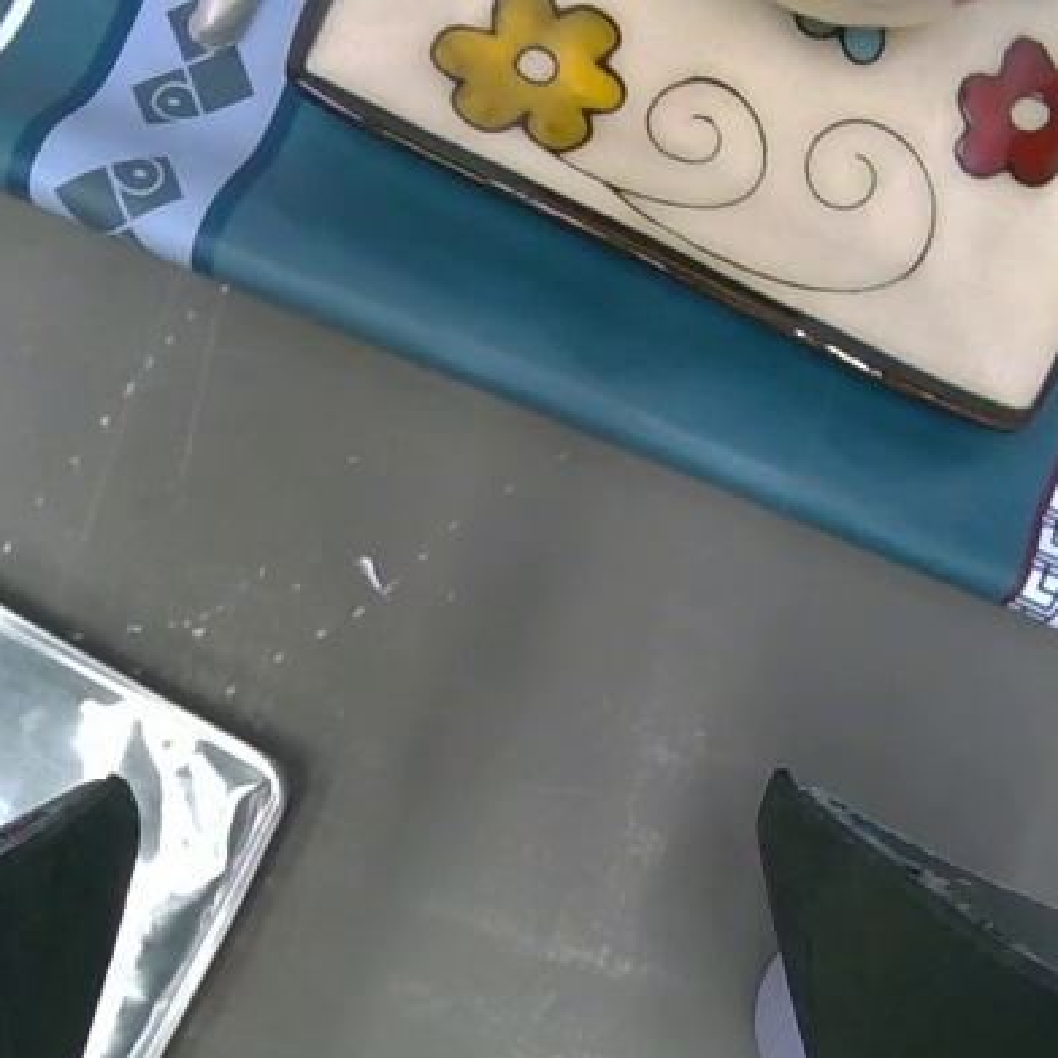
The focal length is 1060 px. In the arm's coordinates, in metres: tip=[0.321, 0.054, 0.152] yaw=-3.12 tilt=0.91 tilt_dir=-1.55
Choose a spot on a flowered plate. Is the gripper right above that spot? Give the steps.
Flowered plate: pixel (921, 196)
Going straight down, the gripper lands at: (450, 753)
Gap right in the picture ≈ 0.120 m
Gap up in the picture ≈ 0.145 m
Picture right, in the arm's axes = (cos(yaw), sin(yaw)) = (cos(-3.12), sin(-3.12)) = (-1.000, -0.022)
Picture up, in the arm's axes = (-sin(yaw), cos(yaw)) = (0.022, -1.000)
Move = gap right × picture right + gap up × picture up = 0.120 × (-1.000, -0.022) + 0.145 × (0.022, -1.000) = (-0.117, -0.148) m
Goal = tip + move = (0.321, 0.054) + (-0.117, -0.148) = (0.204, -0.094) m
Distance to move = √((-0.117)² + (-0.148)²) = 0.189 m
Lined up (within 0.02 m)? 0.189 ≥ 0.02, so no
